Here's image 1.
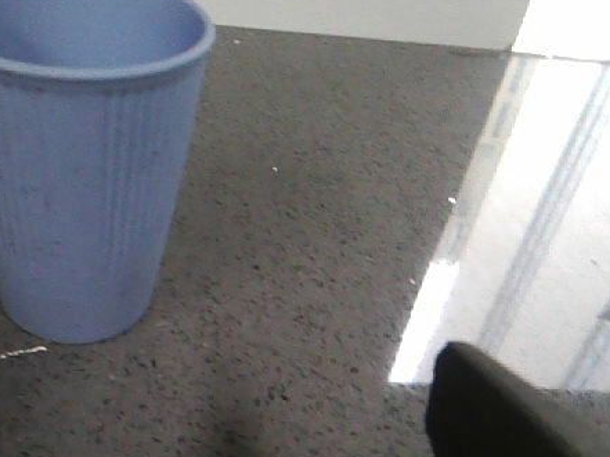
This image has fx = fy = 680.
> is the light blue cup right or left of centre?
left
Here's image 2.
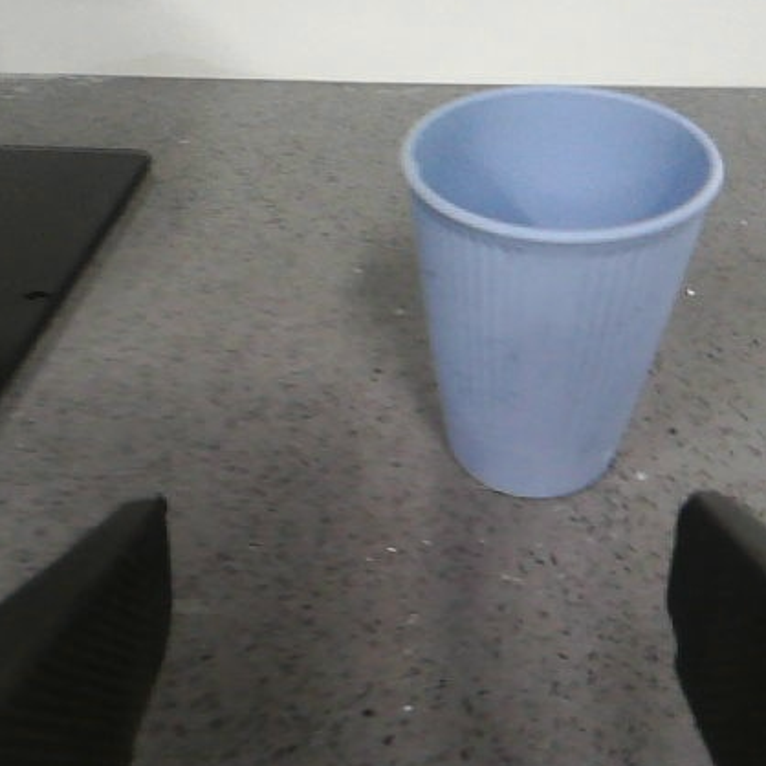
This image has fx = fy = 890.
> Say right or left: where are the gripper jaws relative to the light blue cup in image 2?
left
